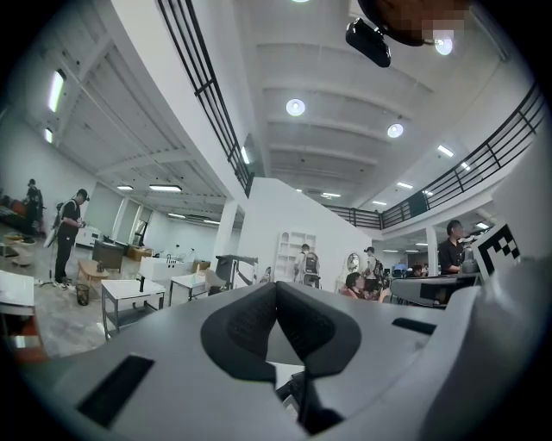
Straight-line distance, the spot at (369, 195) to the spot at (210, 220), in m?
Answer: Just about 8.89m.
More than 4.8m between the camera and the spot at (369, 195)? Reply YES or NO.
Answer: YES
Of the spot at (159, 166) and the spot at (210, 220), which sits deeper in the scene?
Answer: The spot at (210, 220), I'd say.
